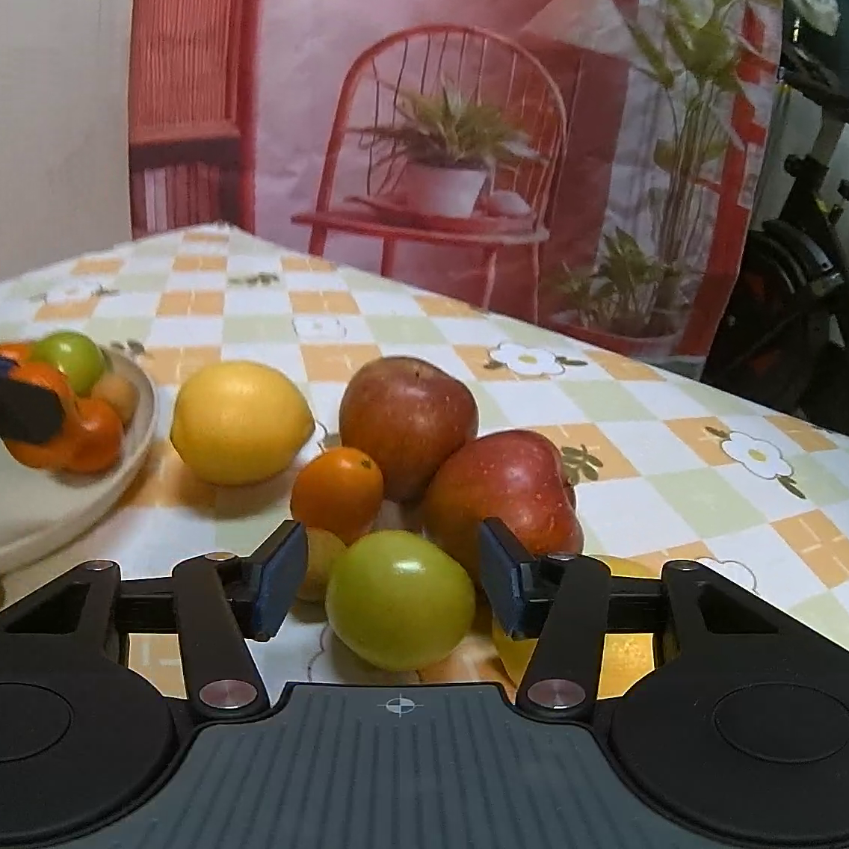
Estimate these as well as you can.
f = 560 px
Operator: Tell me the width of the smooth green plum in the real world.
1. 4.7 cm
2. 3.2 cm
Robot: 1. 4.7 cm
